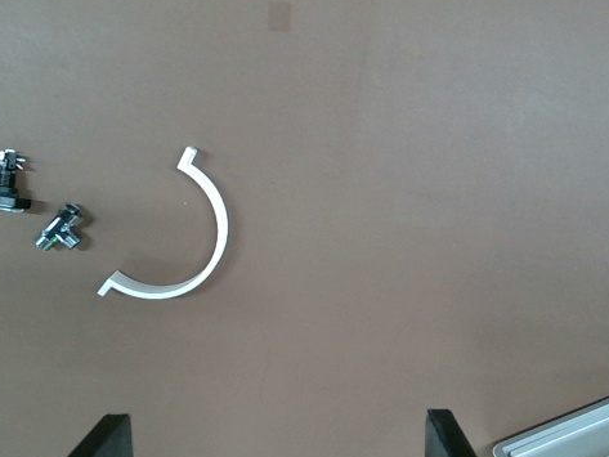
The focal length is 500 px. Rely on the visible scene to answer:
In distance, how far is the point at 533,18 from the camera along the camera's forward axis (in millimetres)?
532

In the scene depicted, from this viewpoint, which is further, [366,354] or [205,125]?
[366,354]

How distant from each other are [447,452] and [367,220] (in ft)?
1.485

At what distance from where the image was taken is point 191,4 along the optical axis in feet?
1.733

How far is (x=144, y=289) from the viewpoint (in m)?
0.569

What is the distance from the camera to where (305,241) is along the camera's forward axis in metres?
0.572

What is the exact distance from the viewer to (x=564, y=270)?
580 millimetres

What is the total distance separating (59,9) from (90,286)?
0.302 m

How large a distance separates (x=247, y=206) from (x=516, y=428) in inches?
16.99

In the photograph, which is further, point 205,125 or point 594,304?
point 594,304

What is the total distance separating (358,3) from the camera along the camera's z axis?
52.9cm

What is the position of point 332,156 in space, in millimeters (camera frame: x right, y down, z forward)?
(32, -80, 556)

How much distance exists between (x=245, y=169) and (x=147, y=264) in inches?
6.22

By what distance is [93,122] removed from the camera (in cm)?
54.9

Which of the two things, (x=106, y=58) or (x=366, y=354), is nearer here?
(x=106, y=58)

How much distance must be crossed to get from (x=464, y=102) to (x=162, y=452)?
55.0 centimetres

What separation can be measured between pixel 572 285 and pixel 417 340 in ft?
0.637

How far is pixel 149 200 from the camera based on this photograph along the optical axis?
56.3cm

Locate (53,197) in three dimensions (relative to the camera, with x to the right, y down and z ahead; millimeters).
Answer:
(-282, -35, 562)

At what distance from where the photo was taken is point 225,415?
1.996 ft

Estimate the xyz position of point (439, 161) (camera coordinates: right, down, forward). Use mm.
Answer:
(152, -75, 558)
